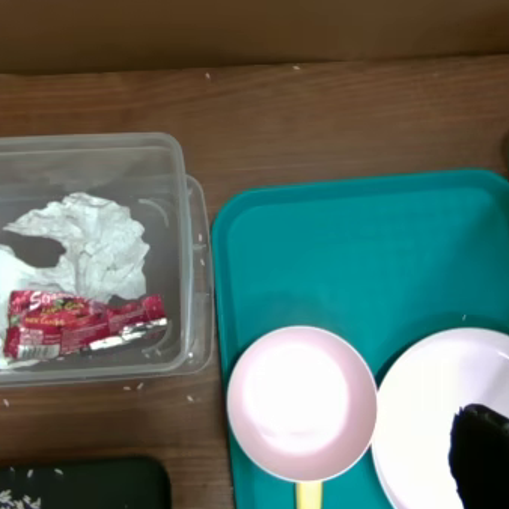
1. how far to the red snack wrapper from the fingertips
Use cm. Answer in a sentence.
The red snack wrapper lies roughly 35.6 centimetres from the fingertips.
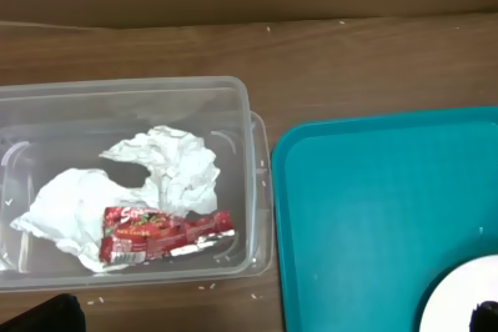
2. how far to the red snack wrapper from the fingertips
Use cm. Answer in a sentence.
The red snack wrapper lies roughly 35.5 centimetres from the fingertips.
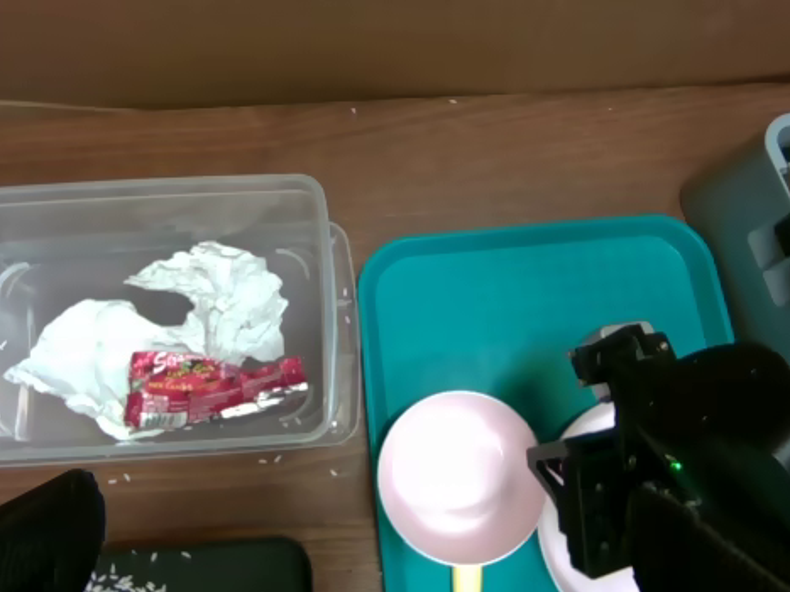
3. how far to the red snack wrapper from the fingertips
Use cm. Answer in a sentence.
The red snack wrapper lies roughly 35.5 centimetres from the fingertips.
